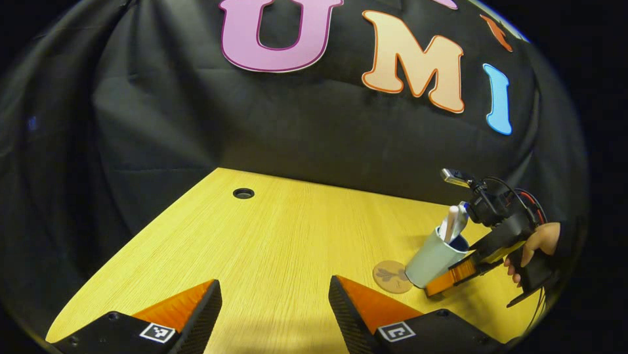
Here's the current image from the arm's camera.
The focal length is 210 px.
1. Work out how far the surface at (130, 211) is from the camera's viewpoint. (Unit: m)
Roughly 0.474 m.
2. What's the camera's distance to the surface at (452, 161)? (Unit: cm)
Estimated at 56.4 cm.
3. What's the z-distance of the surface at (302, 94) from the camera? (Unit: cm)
Roughly 48.2 cm from the viewpoint.
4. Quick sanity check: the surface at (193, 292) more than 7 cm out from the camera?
Yes
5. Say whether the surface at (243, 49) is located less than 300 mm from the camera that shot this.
No
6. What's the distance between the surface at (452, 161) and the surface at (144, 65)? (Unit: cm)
Somewhere around 94.6 cm.
